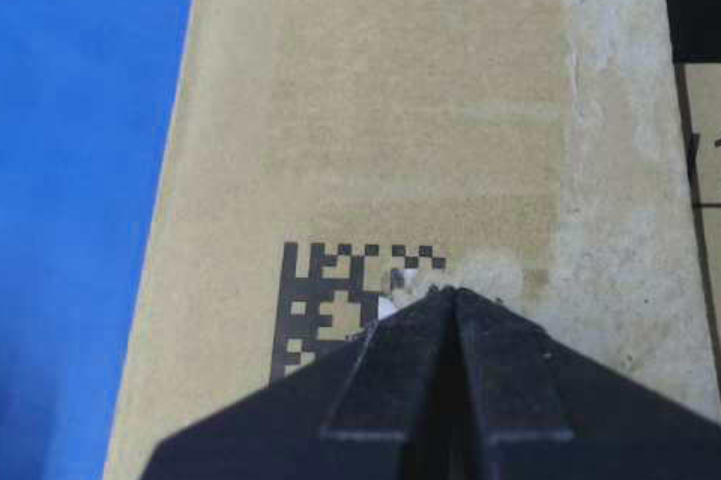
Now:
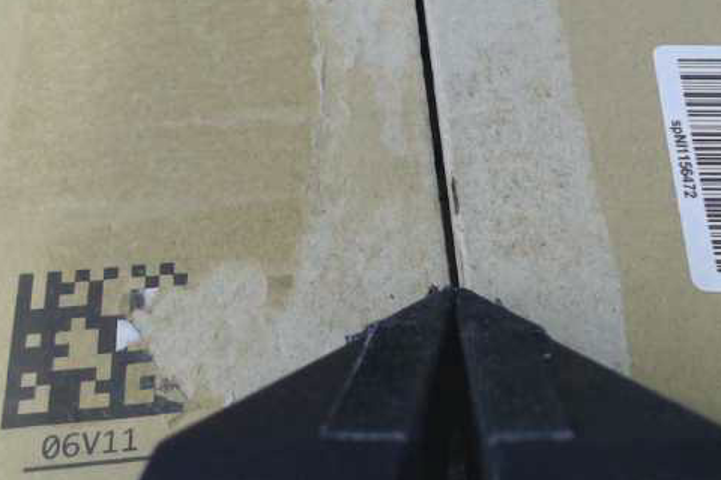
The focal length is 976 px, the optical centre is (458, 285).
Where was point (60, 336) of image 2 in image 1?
[324, 307]
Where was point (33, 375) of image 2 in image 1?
[299, 342]
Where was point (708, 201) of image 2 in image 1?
out of view
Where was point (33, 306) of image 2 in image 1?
[298, 275]
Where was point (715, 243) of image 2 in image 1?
out of view
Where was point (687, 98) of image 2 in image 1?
out of view
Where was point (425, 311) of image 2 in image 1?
on the gripper
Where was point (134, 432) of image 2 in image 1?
hidden
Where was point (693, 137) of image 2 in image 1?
out of view
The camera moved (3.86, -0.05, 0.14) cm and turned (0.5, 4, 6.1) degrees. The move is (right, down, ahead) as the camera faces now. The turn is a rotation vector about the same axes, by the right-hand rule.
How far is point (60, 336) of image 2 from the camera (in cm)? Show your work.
Match in image 1: (324, 307)
Lens distortion: small
Without the rotation = (324, 307) rotated by (-0.5, -4, -6.1) degrees = (257, 334)
Parallax in x = 257 - 60 = 197 px
Pixels from centre = 257 - 458 = -201 px
Depth = (focal length · move right - pixels from centre · move ahead) / parallax = (976 · 3.86 - (-201) · 0.14) / 197 = (3767.36 - (-28.14)) / 197 = 3795.5 / 197 = 19.3 cm
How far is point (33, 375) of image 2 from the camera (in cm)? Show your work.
Match in image 1: (299, 342)
Lens distortion: small
Without the rotation = (299, 342) rotated by (-0.5, -4, -6.1) degrees = (236, 372)
Parallax in x = 236 - 33 = 203 px
Pixels from centre = 236 - 458 = -222 px
Depth = (focal length · move right - pixels from centre · move ahead) / parallax = (976 · 3.86 - (-222) · 0.14) / 203 = (3767.36 - (-31.08)) / 203 = 3798.44 / 203 = 18.7 cm
